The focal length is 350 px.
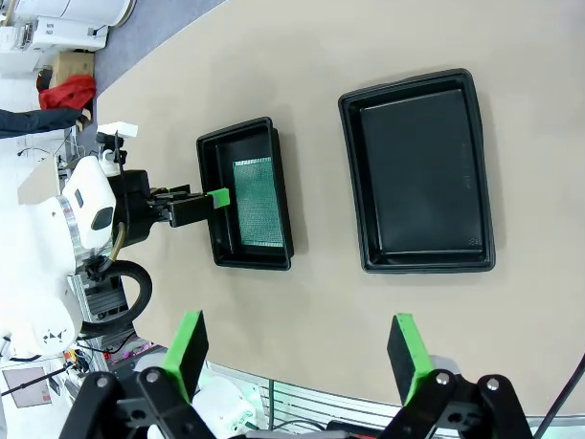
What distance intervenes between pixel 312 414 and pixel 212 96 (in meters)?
0.66

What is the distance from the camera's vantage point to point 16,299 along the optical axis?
0.841 ft

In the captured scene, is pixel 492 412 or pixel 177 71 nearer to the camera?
pixel 492 412

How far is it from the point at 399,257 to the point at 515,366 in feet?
0.62

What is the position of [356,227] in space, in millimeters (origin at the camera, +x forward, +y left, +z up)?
(390, -74, -9)

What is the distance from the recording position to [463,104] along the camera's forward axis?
0.972 ft

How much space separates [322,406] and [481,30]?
70.1cm

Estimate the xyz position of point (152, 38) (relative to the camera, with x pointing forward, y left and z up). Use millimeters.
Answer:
(1843, 886, 1153)

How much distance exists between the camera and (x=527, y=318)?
29.0 centimetres

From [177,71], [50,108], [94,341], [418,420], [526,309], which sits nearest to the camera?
[418,420]

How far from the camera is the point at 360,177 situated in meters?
0.35

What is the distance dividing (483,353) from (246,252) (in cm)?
34.2

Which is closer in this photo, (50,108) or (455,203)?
(455,203)

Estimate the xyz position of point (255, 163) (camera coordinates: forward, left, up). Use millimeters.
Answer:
(454, 50, 76)

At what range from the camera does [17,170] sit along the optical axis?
237.3cm

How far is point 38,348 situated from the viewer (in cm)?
27.1

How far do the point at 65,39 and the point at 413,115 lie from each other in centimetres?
269.7

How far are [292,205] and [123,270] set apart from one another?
0.23m

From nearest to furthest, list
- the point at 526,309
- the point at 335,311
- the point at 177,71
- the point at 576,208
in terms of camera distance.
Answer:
1. the point at 576,208
2. the point at 526,309
3. the point at 335,311
4. the point at 177,71

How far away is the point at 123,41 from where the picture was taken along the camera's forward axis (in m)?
2.05

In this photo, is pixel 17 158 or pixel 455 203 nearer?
pixel 455 203

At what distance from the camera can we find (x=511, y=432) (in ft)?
0.22

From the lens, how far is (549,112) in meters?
0.25
